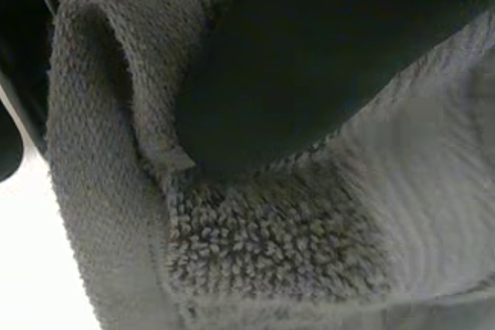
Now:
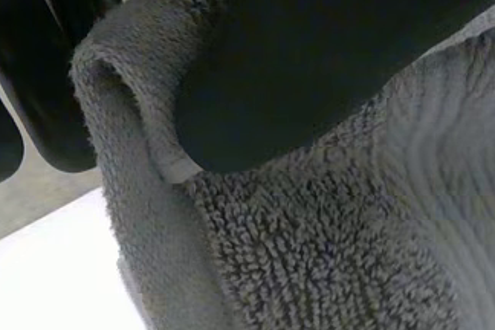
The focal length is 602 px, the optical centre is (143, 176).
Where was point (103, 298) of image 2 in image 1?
[23, 270]
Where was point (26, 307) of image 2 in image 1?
out of view
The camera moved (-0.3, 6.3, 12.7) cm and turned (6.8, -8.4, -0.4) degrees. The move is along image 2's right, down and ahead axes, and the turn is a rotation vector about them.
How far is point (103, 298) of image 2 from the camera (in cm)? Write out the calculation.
In image 1: (23, 270)
Lens distortion: small
With the camera's turn undone = (23, 270) rotated by (-6.8, 8.4, 0.4) degrees = (110, 342)
Parallax in y = 342 - 298 = 44 px
Pixels from centre = 342 - 176 = 166 px
Depth = (focal length × move down - pixels from centre × move ahead) / parallax = (602 × 6.3 - 166 × 12.7) / 44 = (3792.6 - 2108.2) / 44 = 1684.4 / 44 = 38.3 cm
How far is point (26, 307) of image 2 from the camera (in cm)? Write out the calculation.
In image 1: out of view, so can't triangulate
Depth by eye ≈ 43.2 cm
